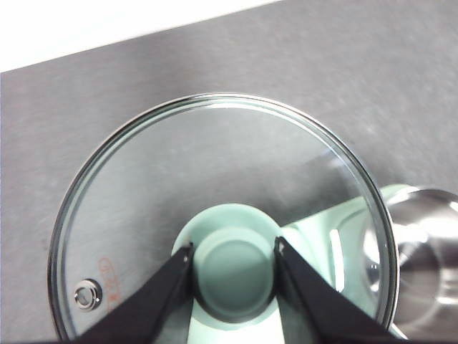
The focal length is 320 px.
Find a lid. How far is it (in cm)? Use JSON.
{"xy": [197, 153], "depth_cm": 47.9}
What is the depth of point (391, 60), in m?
0.56
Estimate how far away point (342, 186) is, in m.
0.48
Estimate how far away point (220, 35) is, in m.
0.55
